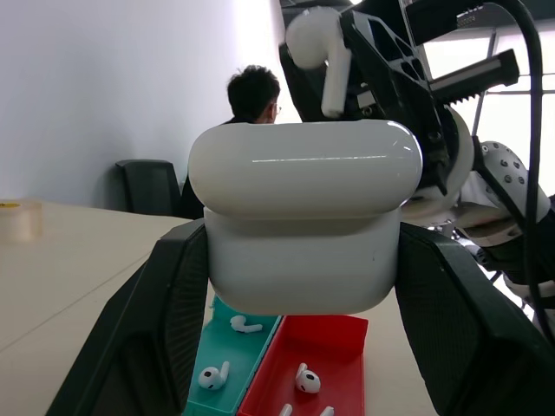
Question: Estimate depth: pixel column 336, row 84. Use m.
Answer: 0.141 m

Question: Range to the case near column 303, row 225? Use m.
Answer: 0.084 m

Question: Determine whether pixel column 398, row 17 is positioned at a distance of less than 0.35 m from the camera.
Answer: Yes

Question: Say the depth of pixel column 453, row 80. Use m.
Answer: 0.146 m

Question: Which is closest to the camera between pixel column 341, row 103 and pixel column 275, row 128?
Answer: Pixel column 275, row 128

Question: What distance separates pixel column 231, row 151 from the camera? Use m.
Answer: 0.077 m

